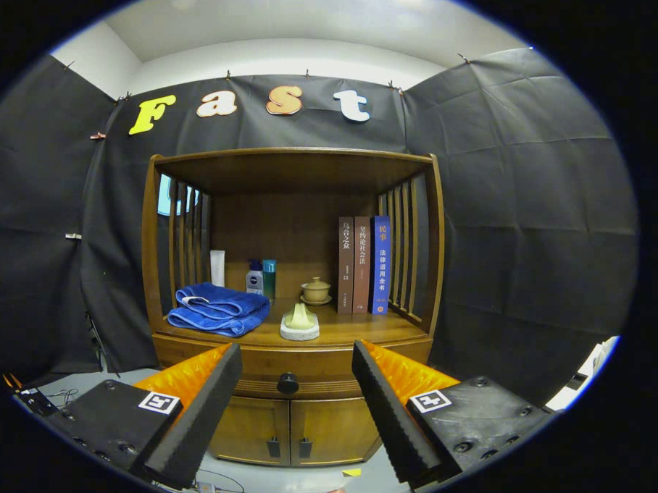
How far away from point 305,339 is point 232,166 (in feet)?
1.354

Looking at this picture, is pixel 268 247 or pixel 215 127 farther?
pixel 215 127

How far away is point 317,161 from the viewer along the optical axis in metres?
0.432

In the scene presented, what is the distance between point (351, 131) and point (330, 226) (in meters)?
0.758

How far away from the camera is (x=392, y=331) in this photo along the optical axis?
436 millimetres

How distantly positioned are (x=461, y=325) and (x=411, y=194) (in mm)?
773

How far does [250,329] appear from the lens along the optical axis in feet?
1.378

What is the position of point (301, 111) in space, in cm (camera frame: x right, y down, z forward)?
(-12.0, -83.5, 108.1)

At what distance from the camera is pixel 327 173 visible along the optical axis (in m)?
0.519

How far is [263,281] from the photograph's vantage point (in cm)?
64.1

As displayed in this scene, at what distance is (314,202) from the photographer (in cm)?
73.1

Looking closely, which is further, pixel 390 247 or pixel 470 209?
pixel 470 209

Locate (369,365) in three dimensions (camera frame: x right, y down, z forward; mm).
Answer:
(23, 70, 108)

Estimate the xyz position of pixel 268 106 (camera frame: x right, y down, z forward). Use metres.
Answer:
(-0.298, -0.877, 1.046)

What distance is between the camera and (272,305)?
0.612m

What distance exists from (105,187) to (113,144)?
0.336 meters

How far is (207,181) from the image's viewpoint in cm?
51.4

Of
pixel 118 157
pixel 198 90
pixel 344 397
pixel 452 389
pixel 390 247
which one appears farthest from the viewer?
pixel 198 90

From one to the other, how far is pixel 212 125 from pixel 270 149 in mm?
941

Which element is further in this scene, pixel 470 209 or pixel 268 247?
pixel 470 209

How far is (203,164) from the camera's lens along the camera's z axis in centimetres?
39.4

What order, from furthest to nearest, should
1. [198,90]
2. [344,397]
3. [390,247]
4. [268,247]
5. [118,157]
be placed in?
[198,90]
[118,157]
[268,247]
[390,247]
[344,397]

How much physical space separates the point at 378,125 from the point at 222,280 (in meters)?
1.211
